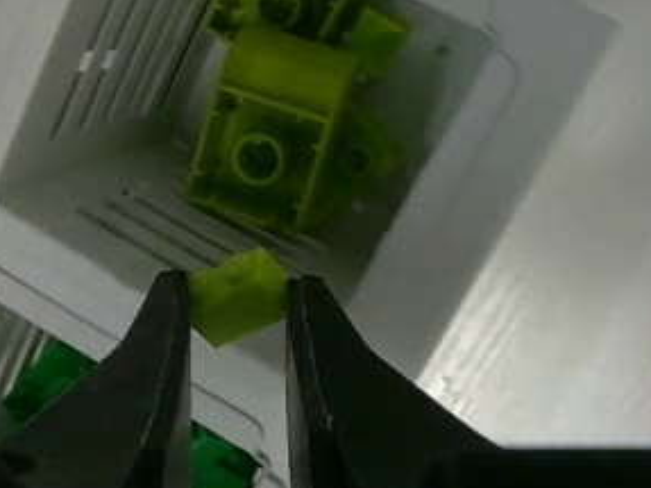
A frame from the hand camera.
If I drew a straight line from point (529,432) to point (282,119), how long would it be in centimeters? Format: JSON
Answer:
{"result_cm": 14.1}
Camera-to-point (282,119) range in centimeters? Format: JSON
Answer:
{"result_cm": 22.6}
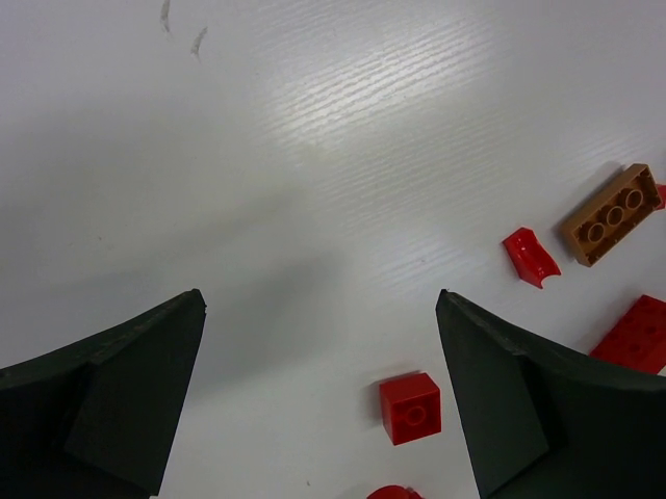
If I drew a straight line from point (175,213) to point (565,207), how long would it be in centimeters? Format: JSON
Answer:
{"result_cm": 22.9}
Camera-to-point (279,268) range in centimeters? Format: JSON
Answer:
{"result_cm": 21.7}
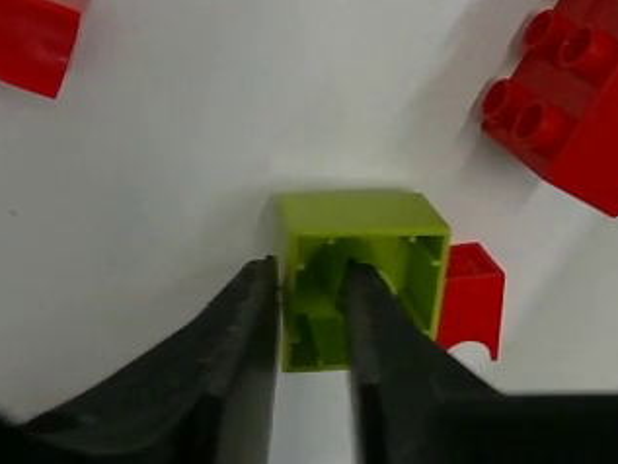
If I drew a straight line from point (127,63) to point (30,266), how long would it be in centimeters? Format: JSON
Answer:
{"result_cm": 4.7}
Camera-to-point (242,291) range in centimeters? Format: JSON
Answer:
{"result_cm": 13.5}
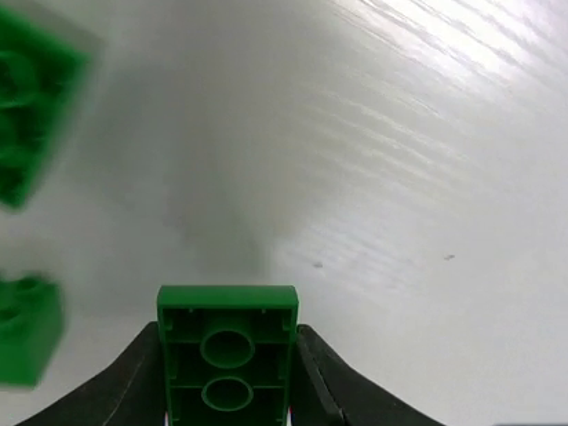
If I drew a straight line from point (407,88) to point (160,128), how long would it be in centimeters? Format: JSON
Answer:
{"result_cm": 6.8}
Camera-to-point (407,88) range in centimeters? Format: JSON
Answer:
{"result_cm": 15.1}
